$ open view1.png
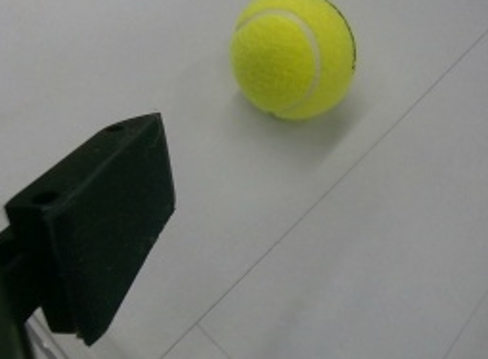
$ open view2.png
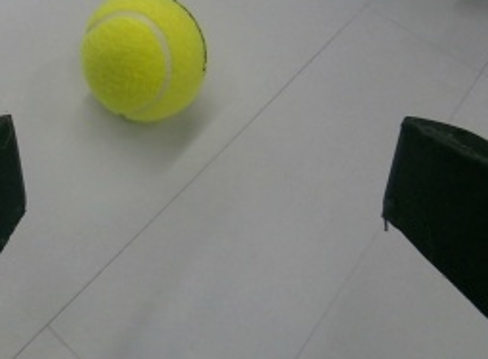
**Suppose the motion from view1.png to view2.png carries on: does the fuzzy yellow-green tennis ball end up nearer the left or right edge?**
Left

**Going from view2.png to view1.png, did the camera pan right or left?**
Left

